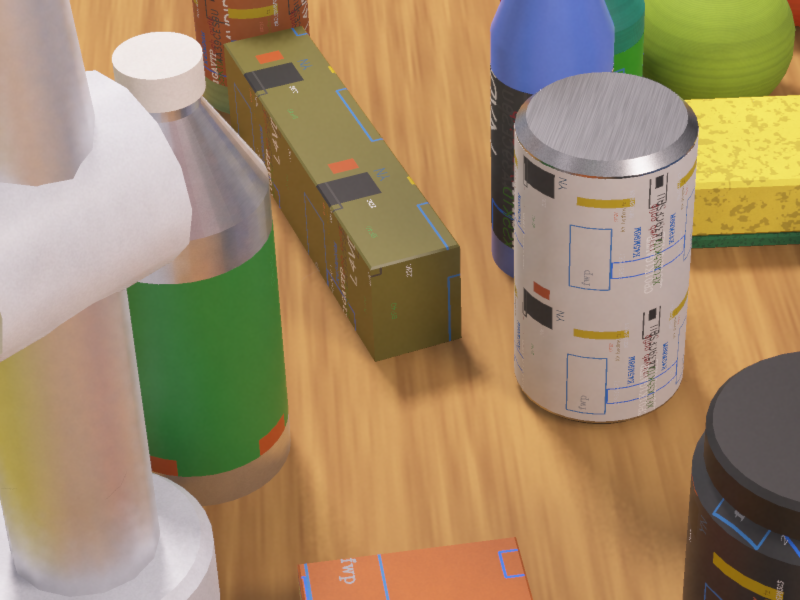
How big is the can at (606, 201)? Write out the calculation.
Physical size ≈ 13.3 cm
Endpoints: (606, 72), (606, 423)
Size in the image = 423 − 72 = 351 px
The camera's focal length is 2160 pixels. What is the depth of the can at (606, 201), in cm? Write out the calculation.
Distance from the camera = focal length × physical size / size in the image = 2160 × 13.3 / 351 = 81.8 cm
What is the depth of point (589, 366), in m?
0.80
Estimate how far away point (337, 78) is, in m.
0.94
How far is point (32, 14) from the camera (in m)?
0.59
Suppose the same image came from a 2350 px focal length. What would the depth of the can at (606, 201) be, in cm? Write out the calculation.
Distance from the camera = focal length × physical size / size in the image = 2350 × 13.3 / 351 = 89.0 cm
